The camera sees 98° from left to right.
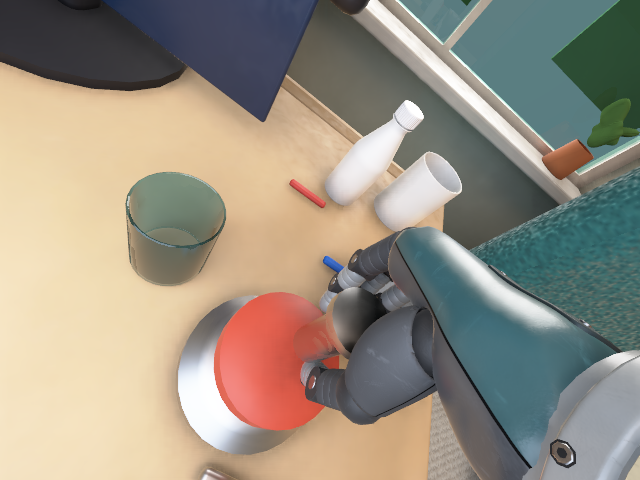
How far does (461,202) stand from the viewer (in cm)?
116.8

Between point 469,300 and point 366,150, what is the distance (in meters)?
0.30

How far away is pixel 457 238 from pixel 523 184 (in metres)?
0.35

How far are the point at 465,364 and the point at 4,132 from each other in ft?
1.24

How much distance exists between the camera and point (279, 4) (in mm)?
249

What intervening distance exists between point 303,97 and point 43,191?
40.8cm

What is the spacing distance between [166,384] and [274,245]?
0.550 ft

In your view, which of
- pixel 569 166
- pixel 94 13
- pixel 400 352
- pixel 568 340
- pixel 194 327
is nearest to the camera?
pixel 568 340

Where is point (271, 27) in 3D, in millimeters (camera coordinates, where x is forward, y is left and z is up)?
(264, 46, 202)

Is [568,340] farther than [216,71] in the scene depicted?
No

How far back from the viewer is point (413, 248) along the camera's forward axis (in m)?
0.12

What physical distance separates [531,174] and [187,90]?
1.01 m

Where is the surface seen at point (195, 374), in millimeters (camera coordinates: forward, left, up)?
(208, 93, -101)

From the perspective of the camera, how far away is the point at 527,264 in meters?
0.49

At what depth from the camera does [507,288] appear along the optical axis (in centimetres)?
8.4

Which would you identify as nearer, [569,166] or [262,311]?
[262,311]

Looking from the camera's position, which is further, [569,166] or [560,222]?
[569,166]

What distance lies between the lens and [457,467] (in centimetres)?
57.2

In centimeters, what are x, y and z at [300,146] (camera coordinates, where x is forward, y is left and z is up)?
(44.2, 3.1, 14.9)

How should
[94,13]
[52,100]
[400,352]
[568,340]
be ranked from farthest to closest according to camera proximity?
1. [94,13]
2. [52,100]
3. [400,352]
4. [568,340]

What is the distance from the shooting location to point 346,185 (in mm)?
388

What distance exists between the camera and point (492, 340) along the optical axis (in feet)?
0.23

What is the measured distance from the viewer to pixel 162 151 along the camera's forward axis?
0.31 meters
